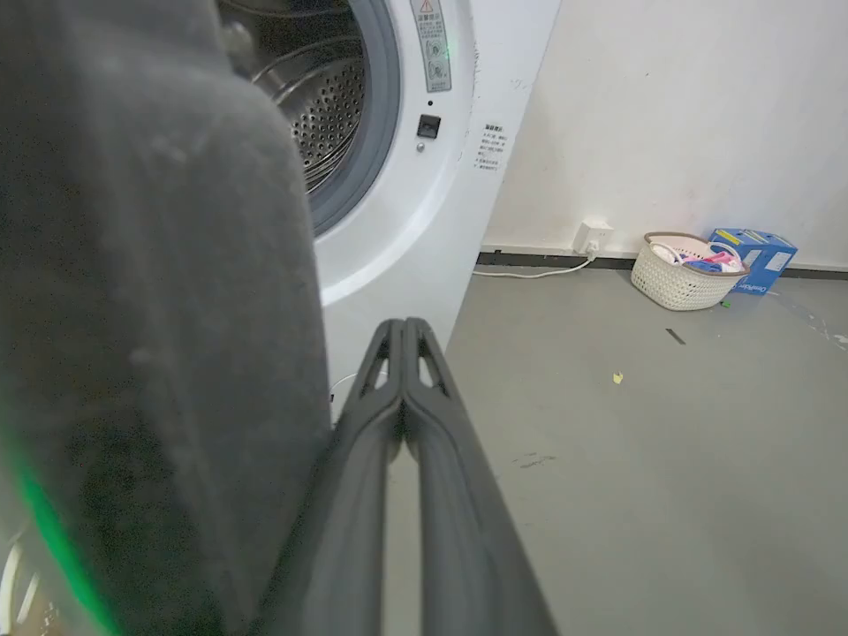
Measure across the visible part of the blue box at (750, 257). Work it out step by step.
Real span ≈ 20.8 cm
Edges: (745, 293), (755, 231)
Span in the image = √((755 - 745)² + (293 - 231)²) = 63 px
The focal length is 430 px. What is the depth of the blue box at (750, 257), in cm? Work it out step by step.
Depth = focal length · real span / span in the image = 430 · 20.8 / 63 = 142.0 cm
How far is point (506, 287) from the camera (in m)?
1.183
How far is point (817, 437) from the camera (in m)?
0.893
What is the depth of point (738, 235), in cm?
134.9
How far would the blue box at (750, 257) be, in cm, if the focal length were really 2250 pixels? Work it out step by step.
Depth = focal length · real span / span in the image = 2250 · 20.8 / 63 = 742.9 cm
